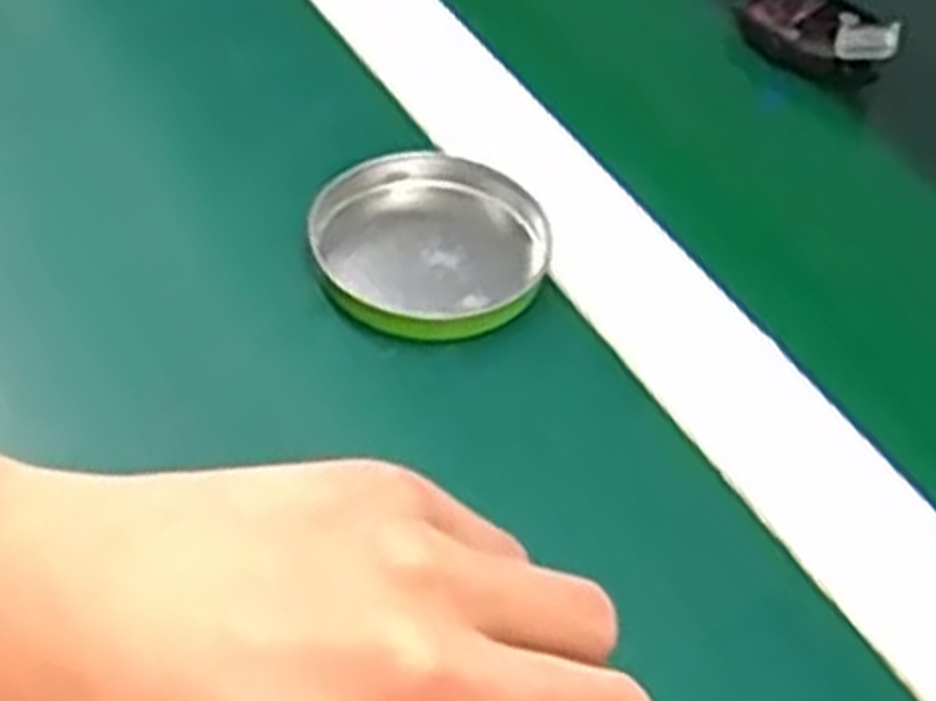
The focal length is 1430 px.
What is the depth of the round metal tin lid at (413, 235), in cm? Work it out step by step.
Edge pixels: (306, 245), (551, 245)
Actual size ~ 6.9 cm
Apparent size = 551 - 306 = 245 px
Distance = focal length * actual size / apparent size = 1430 * 6.9 / 245 = 40.3 cm
